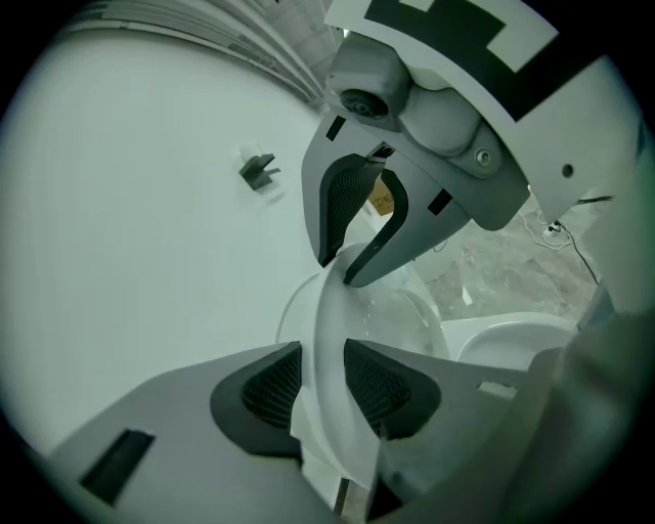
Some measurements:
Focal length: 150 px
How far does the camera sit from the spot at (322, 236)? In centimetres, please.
12.8cm
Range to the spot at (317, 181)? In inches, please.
4.3in
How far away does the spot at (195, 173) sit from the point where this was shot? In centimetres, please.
35.8cm
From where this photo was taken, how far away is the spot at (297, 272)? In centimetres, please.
61.1cm
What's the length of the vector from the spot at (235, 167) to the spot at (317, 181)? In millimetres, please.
626mm
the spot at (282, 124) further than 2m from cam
No
